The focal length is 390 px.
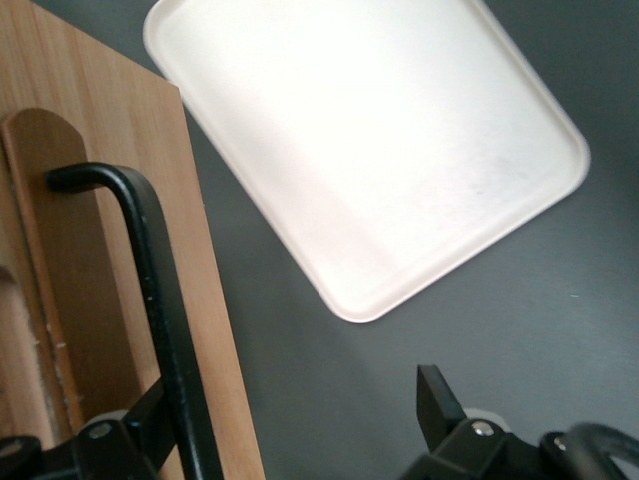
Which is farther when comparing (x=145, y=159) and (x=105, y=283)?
(x=145, y=159)

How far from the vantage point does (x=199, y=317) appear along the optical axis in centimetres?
19.9

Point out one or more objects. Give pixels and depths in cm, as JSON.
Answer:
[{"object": "thin black bar handle", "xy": [150, 260], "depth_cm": 12.0}]

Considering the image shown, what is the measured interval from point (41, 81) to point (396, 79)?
11.64 inches

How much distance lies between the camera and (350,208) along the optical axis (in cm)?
38.2

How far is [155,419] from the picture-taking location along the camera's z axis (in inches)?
4.44

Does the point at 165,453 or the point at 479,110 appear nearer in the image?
the point at 165,453

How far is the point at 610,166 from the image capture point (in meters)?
0.336

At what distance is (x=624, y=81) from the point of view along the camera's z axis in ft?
1.076

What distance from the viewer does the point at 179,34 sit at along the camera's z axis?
39.8 centimetres

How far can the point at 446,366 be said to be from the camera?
381 millimetres

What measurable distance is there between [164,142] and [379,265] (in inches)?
9.39

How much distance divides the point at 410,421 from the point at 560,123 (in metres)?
0.319

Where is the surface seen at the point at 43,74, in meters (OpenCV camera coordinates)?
(-0.105, -0.062, 0.143)

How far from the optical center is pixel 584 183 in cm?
34.2

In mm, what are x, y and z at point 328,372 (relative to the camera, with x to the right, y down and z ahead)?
(5, 139, 405)

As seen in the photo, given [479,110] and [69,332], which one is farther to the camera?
[479,110]

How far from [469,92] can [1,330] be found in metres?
0.369
